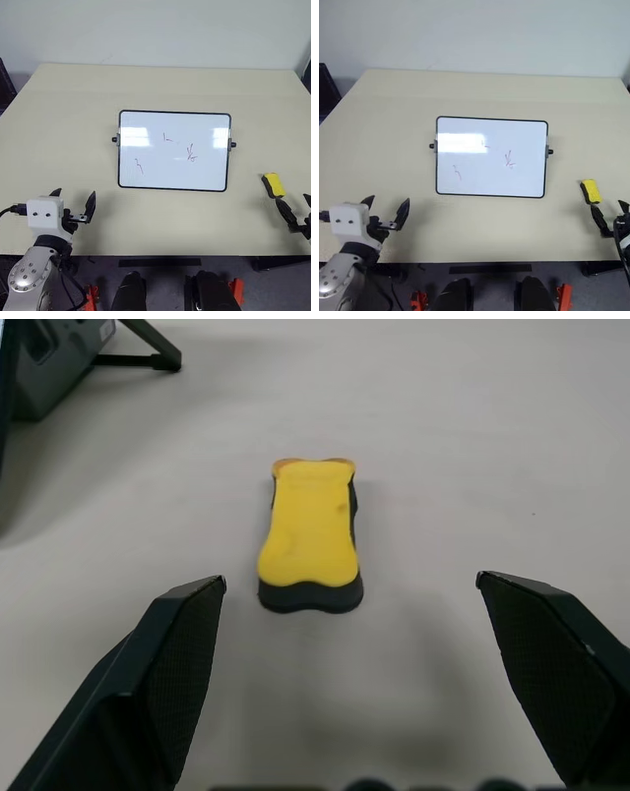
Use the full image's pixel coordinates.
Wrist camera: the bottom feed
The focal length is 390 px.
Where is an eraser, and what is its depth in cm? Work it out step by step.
Pixel: (308, 536)
Edges: (268, 536), (353, 536)
Size in the image = 353 - 268 = 85 px
Actual size: about 3.0 cm
Distance = focal length * actual size / size in the image = 390 * 3.0 / 85 = 13.8 cm
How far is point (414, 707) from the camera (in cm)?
11.0
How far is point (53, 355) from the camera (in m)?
0.211
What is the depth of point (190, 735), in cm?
7.6
